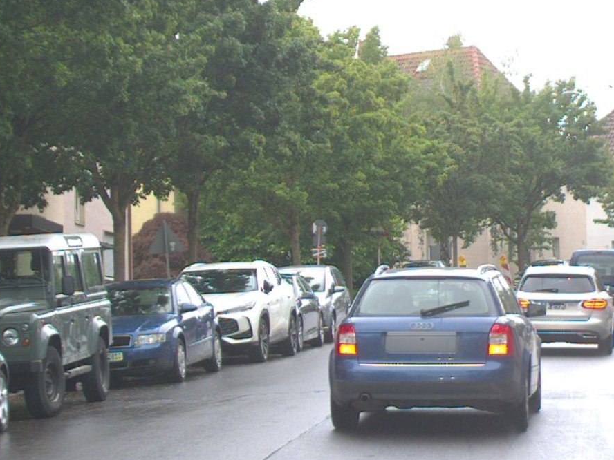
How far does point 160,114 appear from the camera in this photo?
35.4 metres

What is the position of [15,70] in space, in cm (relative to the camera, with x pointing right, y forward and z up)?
(-358, 2922, 195)

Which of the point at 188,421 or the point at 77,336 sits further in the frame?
the point at 77,336

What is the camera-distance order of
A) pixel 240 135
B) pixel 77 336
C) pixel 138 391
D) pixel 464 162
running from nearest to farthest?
1. pixel 77 336
2. pixel 138 391
3. pixel 240 135
4. pixel 464 162

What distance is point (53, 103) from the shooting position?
33326 millimetres

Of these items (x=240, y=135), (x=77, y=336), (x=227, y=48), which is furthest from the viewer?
(x=240, y=135)

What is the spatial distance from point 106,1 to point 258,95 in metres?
14.2

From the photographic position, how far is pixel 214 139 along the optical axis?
136 ft

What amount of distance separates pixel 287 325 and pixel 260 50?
5150 mm

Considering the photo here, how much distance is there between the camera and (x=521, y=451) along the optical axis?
18848 mm

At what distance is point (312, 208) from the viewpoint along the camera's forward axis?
2497 inches

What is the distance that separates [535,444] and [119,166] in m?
24.3

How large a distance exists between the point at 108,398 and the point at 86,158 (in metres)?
8.69

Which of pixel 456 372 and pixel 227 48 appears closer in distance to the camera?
pixel 456 372

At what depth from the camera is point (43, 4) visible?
1114 inches

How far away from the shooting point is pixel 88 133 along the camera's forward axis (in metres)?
36.6

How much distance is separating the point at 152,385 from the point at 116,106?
4975 millimetres

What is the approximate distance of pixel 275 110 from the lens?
42.1 metres

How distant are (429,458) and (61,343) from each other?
7.63 metres

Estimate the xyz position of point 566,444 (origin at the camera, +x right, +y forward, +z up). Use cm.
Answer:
(215, 1953, -176)

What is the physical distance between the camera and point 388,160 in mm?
62320

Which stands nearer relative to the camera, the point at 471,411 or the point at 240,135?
the point at 471,411

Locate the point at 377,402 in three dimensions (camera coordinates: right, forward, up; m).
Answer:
(0.59, 19.66, -1.42)
